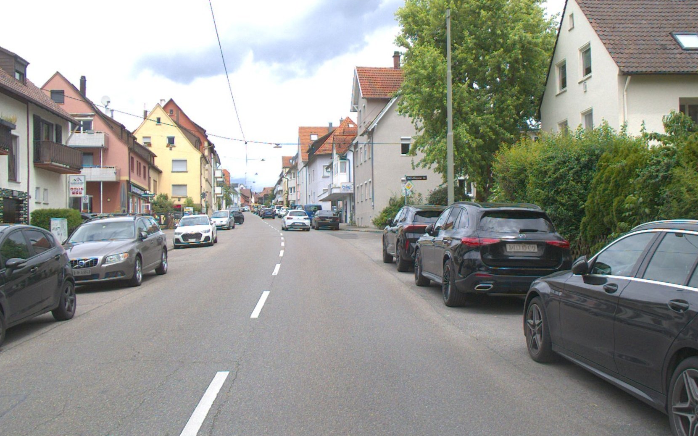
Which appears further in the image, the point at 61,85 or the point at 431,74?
the point at 61,85

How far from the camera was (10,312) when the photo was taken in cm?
837

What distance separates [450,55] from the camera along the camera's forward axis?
30693 mm

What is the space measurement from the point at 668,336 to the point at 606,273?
116cm

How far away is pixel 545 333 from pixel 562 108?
91.2 feet

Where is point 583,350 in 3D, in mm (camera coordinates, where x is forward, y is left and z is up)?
(6159, -2129, -1151)

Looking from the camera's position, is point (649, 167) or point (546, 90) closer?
point (649, 167)

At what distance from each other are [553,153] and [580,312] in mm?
12158

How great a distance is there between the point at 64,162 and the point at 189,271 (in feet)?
60.1

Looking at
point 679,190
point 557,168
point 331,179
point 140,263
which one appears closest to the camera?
point 679,190

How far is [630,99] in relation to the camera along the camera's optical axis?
26.9m

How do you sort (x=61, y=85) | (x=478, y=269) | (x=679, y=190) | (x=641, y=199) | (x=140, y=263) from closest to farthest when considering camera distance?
(x=478, y=269)
(x=679, y=190)
(x=641, y=199)
(x=140, y=263)
(x=61, y=85)

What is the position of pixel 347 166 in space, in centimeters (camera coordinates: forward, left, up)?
(6583, 12, 479)

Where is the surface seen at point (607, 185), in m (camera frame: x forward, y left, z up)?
(15.23, -5.84, 0.69)

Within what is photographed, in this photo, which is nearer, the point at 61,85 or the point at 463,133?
the point at 463,133

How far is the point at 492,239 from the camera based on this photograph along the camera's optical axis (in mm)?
10191

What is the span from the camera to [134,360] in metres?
6.85

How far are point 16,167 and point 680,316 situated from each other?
3069 centimetres

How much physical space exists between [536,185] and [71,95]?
5052cm

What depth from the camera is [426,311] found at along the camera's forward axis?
9826 mm

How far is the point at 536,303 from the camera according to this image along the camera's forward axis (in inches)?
278

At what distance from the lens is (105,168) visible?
187 feet

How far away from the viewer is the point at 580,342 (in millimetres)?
6614
